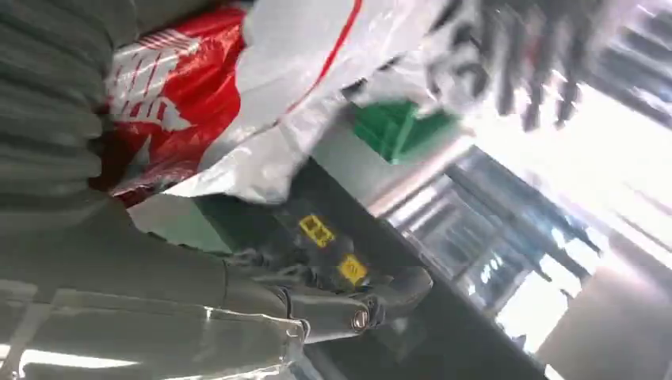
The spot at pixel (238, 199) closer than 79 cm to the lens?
Yes
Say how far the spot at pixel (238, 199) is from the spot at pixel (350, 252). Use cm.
14.3 cm
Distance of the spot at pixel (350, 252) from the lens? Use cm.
37.1 cm
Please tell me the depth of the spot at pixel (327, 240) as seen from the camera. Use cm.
37.7 cm
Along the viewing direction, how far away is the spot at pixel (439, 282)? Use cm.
36.6 cm
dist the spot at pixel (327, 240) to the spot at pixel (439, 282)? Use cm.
12.8 cm
